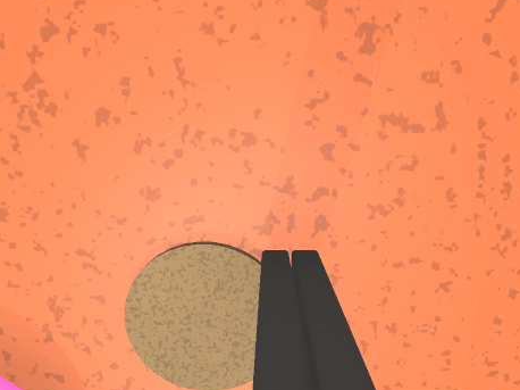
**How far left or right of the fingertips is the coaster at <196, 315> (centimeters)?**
The TCP must translate sideways to align with the coaster at <196, 315>, by 5.0cm left.

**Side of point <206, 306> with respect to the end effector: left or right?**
To center on point <206, 306>, the arm must translate left.

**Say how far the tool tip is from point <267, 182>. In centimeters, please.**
Straight-line range from the fingertips to point <267, 182>: 4.5cm.

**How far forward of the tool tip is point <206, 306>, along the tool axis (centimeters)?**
The fingertips would draw even with point <206, 306> after a forward move of 0.8cm.

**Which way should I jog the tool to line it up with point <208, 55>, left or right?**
With respect to the fingers, point <208, 55> is located on the left.

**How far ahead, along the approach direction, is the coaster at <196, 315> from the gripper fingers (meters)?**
To be level with the coaster at <196, 315>, the gripper must still advance 0.008m.

